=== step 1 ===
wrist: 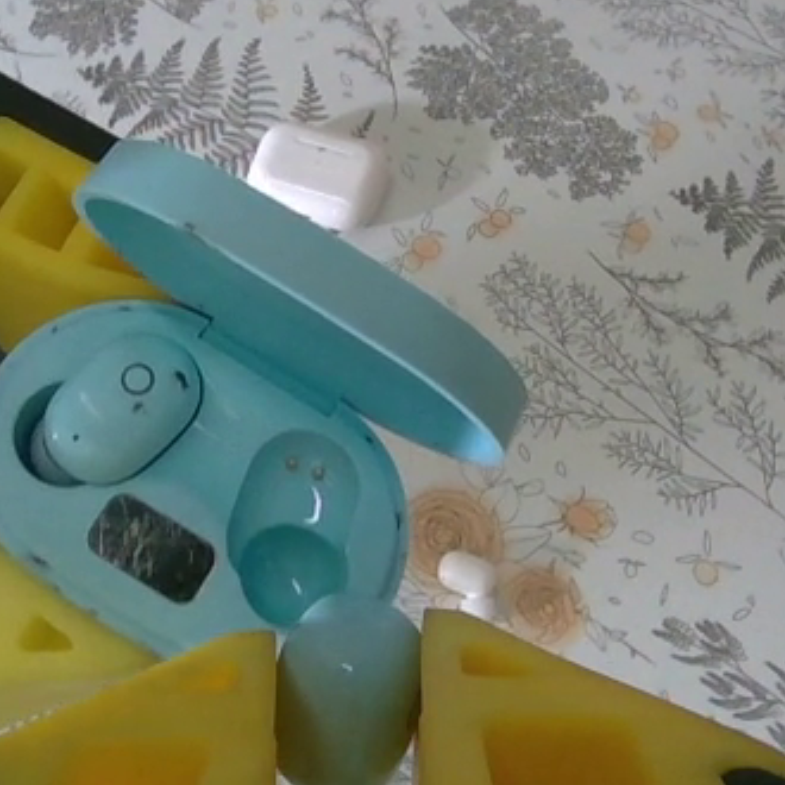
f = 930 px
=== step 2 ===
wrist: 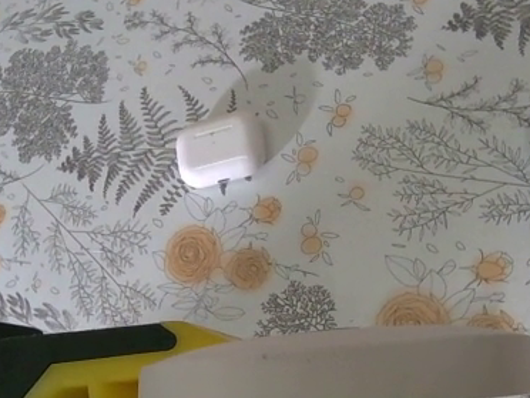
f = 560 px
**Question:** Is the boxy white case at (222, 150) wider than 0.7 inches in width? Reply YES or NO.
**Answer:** YES

